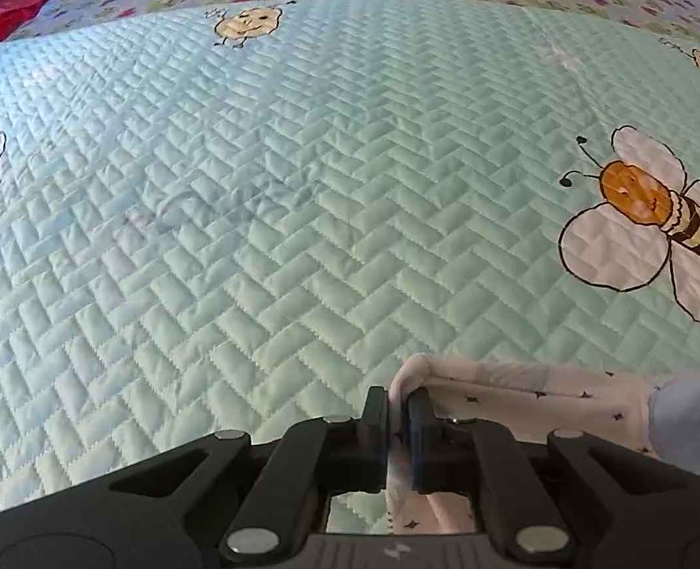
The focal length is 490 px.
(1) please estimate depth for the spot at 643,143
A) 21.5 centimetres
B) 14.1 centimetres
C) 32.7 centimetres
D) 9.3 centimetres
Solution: C)
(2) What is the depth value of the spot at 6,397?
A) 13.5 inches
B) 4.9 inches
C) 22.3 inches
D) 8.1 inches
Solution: D)
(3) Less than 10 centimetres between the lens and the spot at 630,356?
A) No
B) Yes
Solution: A)
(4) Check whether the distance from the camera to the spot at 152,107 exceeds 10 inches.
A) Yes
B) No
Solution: A)
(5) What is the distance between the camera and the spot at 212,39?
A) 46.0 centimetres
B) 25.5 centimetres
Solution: A)
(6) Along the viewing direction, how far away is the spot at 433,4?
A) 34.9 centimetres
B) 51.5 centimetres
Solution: B)
